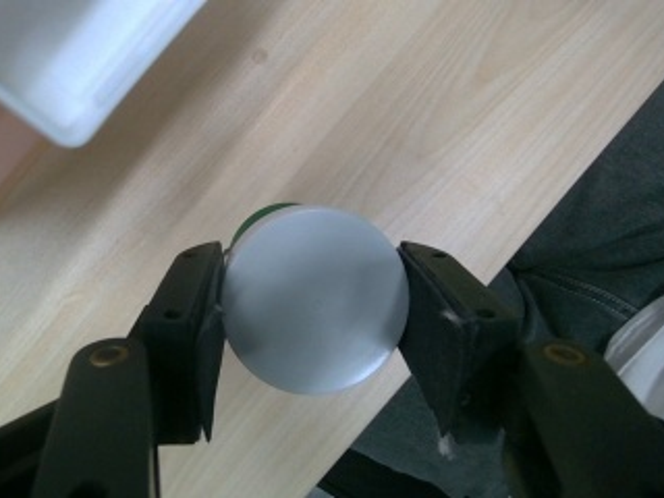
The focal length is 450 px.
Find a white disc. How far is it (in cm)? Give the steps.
Pixel: (314, 285)
Endpoints: (315, 206), (315, 393)
Apparent size = 393 − 206 = 187 px
Physical size ≈ 3.7 cm
Depth = focal length × physical size ÷ apparent size = 450 × 3.7 ÷ 187 = 8.9 cm
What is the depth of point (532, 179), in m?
0.216
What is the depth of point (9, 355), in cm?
18.7
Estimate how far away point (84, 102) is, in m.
0.082
